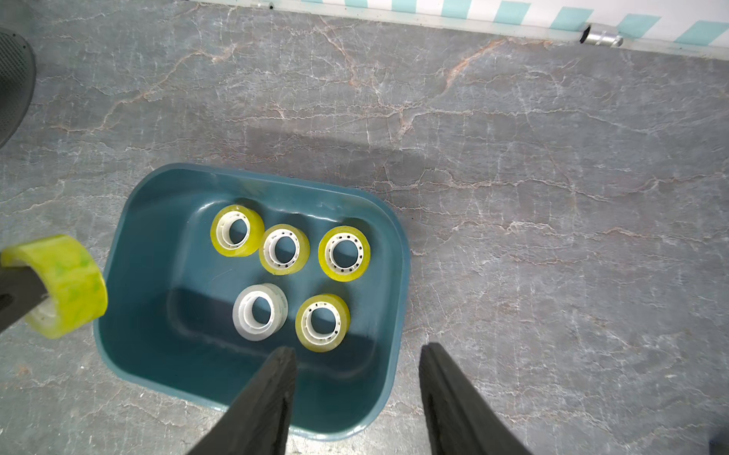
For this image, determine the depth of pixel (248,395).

2.7 in or so.

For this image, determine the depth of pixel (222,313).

10.0 in or so.

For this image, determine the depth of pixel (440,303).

9.4 in or so.

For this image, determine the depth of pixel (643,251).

9.1 in or so.

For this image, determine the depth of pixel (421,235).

9.8 in or so.

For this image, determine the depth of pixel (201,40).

12.0 in or so.

